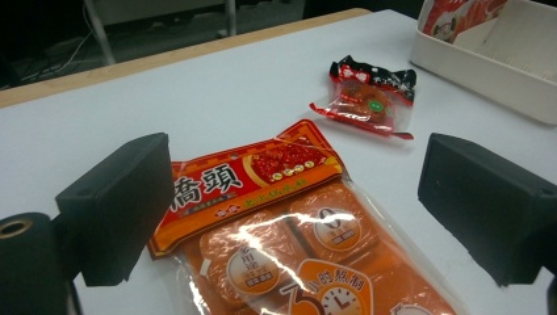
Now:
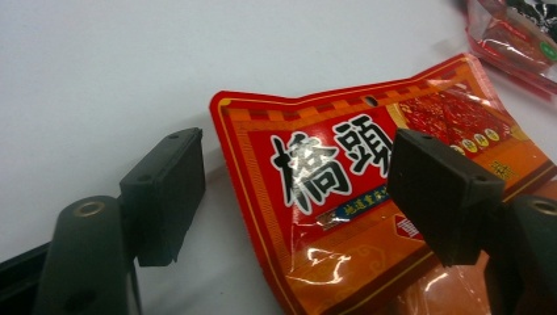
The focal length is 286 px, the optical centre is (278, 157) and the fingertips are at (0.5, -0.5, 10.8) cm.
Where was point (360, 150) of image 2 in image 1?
[213, 181]
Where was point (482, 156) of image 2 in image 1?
[293, 177]
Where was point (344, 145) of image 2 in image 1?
[205, 180]
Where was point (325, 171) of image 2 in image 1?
[190, 192]
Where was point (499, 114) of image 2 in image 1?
[326, 152]
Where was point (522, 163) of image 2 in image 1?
[317, 177]
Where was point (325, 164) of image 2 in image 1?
[191, 190]
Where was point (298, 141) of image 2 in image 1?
[181, 180]
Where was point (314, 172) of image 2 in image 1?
[184, 194]
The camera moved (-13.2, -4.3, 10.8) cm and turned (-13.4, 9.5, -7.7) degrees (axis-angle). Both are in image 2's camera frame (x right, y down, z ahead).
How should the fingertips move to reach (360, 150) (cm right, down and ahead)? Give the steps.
In image 1: (213, 181)
Lens distortion: small
Corrected for the turn = (213, 181) rotated by (13.4, -9.5, 7.7) degrees = (161, 100)
Shift in x = 161 − 360 = -199 px
Pixels from centre = 161 − 278 = -117 px
Depth = (focal length × move right − pixels from centre × move ahead) / shift = (286 × (-13.2) − (-117) × 10.8) / (-199) = (-3775.2 − (-1263.6)) / (-199) = -2511.6 / (-199) = 12.6 cm
Right of the camera = (x − centre x) × depth / focal length = (360 − 278) × 12.6 / 286 = 3.6 cm
Down from the camera = (y − centre y) × depth / focal length = (150 − 157) × 12.6 / 286 = -0.3 cm
Offset = (right, down, depth) − fingertips = (3.6, -0.3, 12.6) − (0.5, -0.5, 10.8) = (3.1, 0.2, 1.8) cm
Between the fingers? no
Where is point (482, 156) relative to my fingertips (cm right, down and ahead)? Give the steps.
In image 1: (293, 177)
Lens distortion: small
Corrected for the turn = (293, 177) rotated by (13.4, -9.5, 7.7) degrees = (247, 108)
Shift in x = 247 − 482 = -235 px
Pixels from centre = 247 − 278 = -31 px
Depth = (focal length × move right − pixels from centre × move ahead) / shift = (286 × (-13.2) − (-31) × 10.8) / (-235) = (-3775.2 − (-334.8)) / (-235) = -3440.4 / (-235) = 14.6 cm
Right of the camera = (x − centre x) × depth / focal length = (482 − 278) × 14.6 / 286 = 10.4 cm
Down from the camera = (y − centre y) × depth / focal length = (156 − 157) × 14.6 / 286 = -0.1 cm
Offset = (right, down, depth) − fingertips = (10.4, -0.1, 14.6) − (0.5, -0.5, 10.8) = (9.9, 0.4, 3.8) cm
Between the fingers? no
